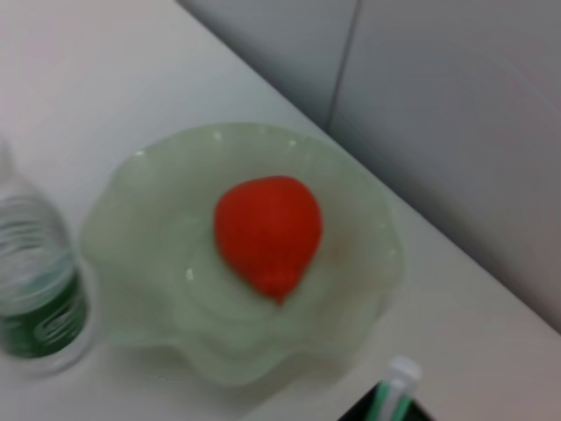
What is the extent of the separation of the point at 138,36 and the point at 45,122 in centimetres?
15.9

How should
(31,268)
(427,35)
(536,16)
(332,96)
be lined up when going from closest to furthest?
(31,268)
(536,16)
(427,35)
(332,96)

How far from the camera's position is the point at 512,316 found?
1.358 ft

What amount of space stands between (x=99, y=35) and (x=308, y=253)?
0.36m

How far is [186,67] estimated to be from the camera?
0.56 meters

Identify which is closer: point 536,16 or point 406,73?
point 536,16

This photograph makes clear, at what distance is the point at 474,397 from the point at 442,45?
9.94 inches

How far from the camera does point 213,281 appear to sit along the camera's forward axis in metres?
0.40

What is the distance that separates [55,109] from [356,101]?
280 mm

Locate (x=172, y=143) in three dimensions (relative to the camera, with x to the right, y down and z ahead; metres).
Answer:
(-0.090, -0.054, 0.419)

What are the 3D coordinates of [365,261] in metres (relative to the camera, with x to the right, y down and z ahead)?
(0.062, 0.039, 0.415)

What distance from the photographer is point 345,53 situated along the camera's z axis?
0.48m

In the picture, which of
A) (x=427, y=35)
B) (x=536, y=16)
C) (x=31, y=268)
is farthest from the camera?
(x=427, y=35)

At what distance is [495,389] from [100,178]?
0.35 metres

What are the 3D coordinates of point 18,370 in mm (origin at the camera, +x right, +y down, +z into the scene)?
(-169, 100, 339)

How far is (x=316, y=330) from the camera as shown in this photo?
15.02 inches

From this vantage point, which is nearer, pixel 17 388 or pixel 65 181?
pixel 17 388

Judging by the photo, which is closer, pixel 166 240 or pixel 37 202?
pixel 37 202

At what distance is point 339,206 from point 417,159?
8.8 cm

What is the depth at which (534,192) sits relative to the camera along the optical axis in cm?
39.3

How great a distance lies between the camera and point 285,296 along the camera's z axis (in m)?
0.38

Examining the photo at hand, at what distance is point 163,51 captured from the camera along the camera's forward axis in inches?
22.53

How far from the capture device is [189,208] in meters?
0.43
